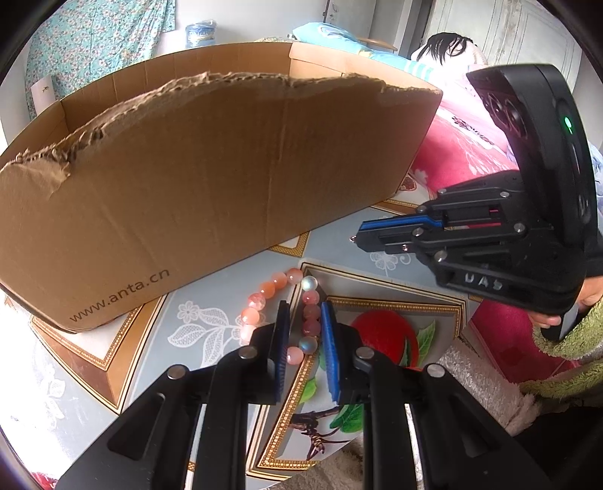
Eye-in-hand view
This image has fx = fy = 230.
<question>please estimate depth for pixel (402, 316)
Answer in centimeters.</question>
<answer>13.5cm</answer>
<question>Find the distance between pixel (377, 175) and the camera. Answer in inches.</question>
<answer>6.2in</answer>
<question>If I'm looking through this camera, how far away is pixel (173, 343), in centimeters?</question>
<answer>10.7cm</answer>
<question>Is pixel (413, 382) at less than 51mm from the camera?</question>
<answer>Nope</answer>
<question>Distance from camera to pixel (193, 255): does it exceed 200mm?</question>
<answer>Nope</answer>
